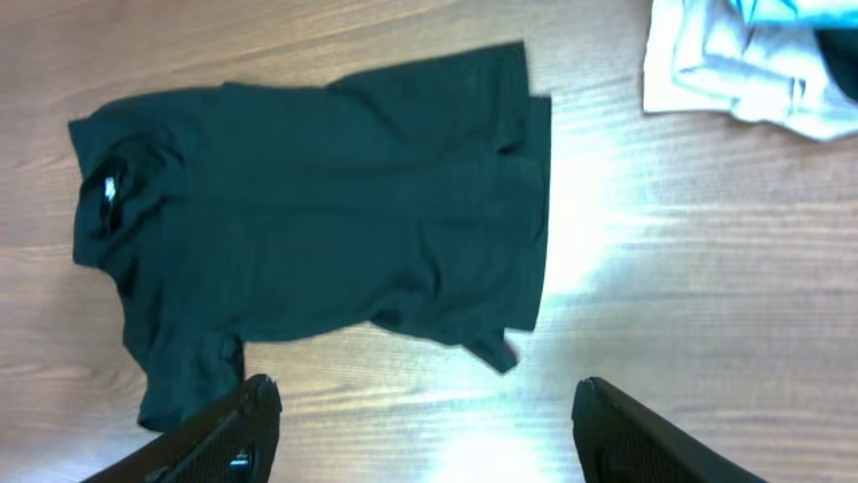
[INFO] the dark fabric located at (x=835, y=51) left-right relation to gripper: Right.
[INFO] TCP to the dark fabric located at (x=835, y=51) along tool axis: 225 millimeters.
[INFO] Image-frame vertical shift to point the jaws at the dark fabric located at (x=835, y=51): Up.
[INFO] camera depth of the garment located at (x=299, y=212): 472 millimeters.
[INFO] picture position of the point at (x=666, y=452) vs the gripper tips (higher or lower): Lower.
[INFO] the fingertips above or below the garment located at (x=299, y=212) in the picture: Below.
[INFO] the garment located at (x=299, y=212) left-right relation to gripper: Left.
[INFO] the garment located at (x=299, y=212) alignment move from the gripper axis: 139 millimeters to the left, then 98 millimeters down.
